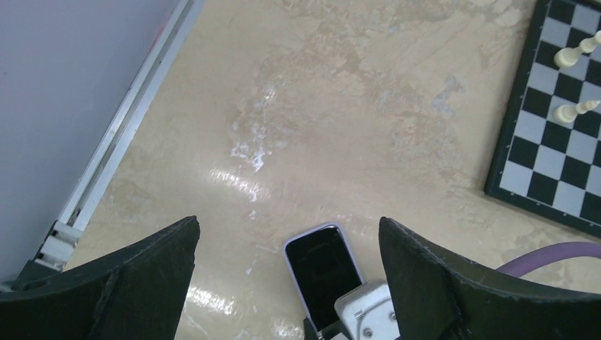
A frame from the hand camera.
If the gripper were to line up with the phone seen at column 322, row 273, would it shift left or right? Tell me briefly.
For the phone seen at column 322, row 273, it's right.
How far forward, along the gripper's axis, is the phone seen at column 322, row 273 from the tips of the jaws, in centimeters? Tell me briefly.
Something like 6.7 centimetres.
